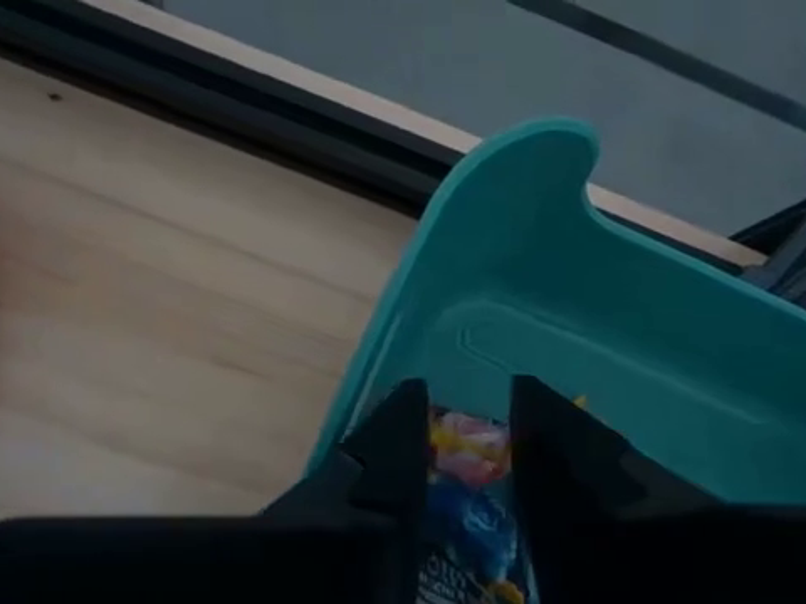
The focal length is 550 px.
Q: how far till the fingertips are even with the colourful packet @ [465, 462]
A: Roughly 1.5 inches ahead of the tips.
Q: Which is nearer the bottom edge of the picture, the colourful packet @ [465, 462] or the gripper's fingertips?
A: The colourful packet @ [465, 462] is nearer the bottom of the picture than the gripper's fingertips.
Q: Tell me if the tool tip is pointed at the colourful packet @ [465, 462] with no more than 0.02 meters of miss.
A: nope
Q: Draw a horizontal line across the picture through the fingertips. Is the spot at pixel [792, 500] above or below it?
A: The spot at pixel [792, 500] appears below the fingertips in the picture.
